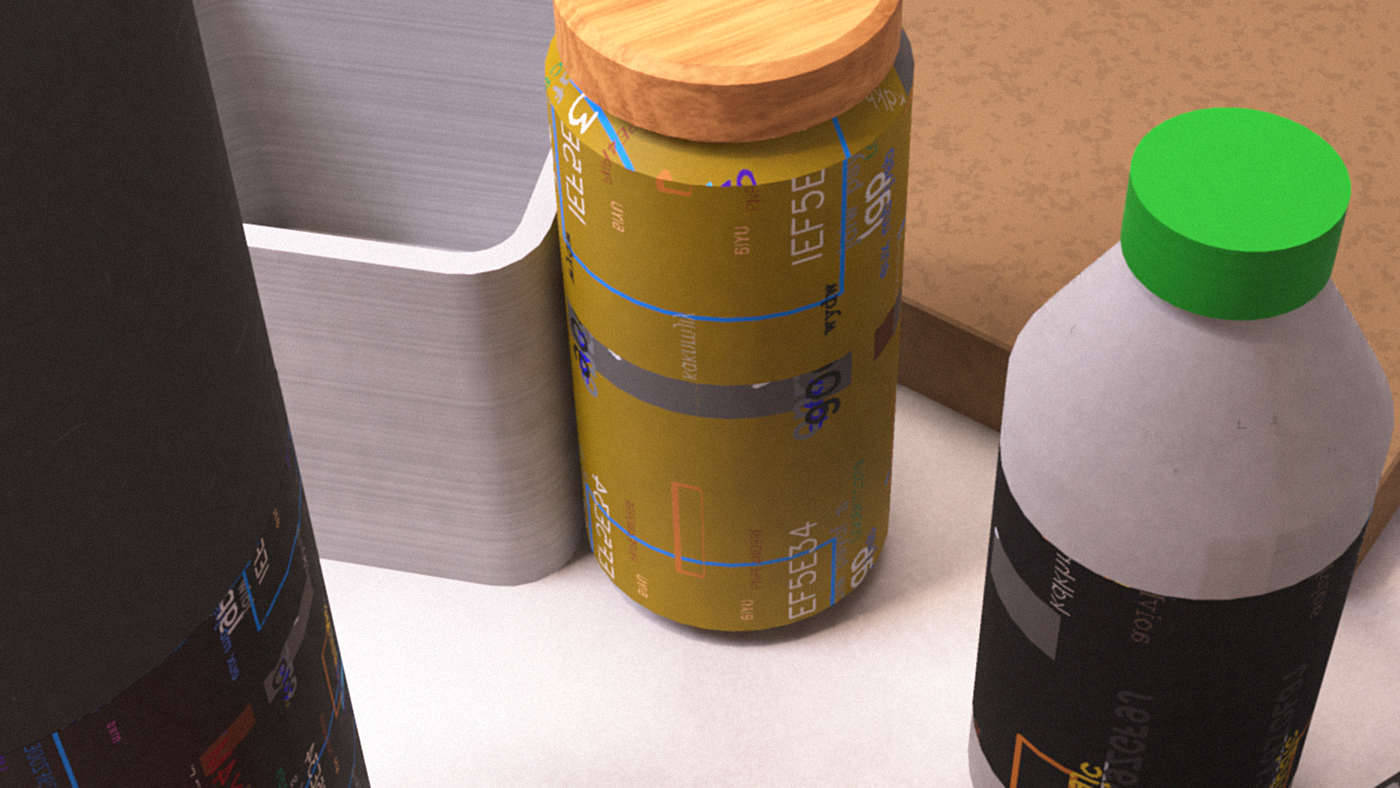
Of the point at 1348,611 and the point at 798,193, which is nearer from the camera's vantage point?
the point at 798,193

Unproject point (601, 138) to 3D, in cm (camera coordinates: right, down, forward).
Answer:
(-1.5, -4.0, 36.3)

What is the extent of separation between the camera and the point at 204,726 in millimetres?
263

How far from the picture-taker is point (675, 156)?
0.358 metres

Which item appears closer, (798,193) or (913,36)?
(798,193)

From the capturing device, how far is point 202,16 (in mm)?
478

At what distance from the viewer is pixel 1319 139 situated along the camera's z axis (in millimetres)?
325

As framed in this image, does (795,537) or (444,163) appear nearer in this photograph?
(795,537)

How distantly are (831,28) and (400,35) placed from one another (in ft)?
0.489

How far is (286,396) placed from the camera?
426 millimetres

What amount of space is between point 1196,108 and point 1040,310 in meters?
0.167

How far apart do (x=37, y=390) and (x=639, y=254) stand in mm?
167

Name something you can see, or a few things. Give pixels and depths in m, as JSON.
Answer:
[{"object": "bottle", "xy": [1182, 478], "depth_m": 0.330}]

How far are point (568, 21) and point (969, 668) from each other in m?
0.154

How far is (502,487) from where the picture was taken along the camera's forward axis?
17.06 inches

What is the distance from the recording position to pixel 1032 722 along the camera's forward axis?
1.255ft

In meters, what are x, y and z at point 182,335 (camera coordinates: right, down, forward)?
(-0.052, -0.006, 0.232)

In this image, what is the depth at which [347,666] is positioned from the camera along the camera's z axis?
44.3 centimetres
